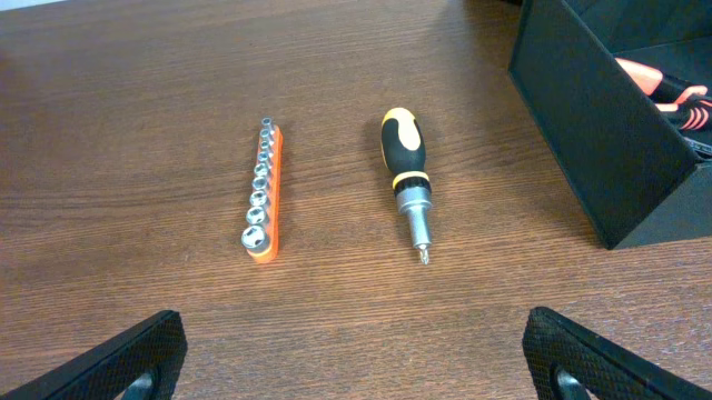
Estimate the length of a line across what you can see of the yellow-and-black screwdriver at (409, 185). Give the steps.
Actual size: about 2.2 cm
Edge pixels: (394, 190), (428, 181)
Apparent size = sqrt((428 - 394)^2 + (190 - 181)^2) = 35 px
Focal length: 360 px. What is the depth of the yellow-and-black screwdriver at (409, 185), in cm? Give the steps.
Depth = focal length * actual size / apparent size = 360 * 2.2 / 35 = 22.6 cm
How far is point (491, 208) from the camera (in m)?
0.243
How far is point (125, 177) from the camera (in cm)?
30.2
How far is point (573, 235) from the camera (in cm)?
22.4
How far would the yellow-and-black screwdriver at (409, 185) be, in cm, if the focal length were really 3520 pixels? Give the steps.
Depth = focal length * actual size / apparent size = 3520 * 2.2 / 35 = 221.3 cm
